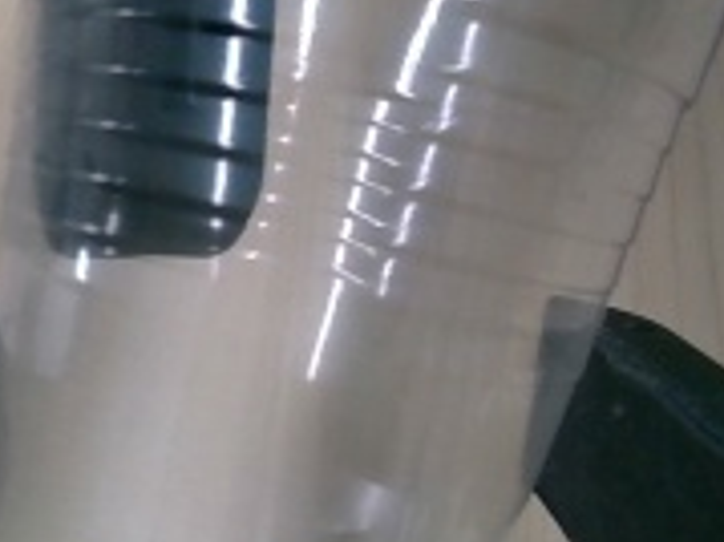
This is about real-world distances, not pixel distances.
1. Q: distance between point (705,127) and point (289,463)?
160 millimetres
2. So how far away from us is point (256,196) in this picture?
79 millimetres
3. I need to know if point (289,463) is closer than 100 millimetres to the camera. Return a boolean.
True
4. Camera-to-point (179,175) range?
78 millimetres
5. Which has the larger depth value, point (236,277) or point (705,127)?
Point (705,127)
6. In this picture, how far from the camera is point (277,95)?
78 millimetres
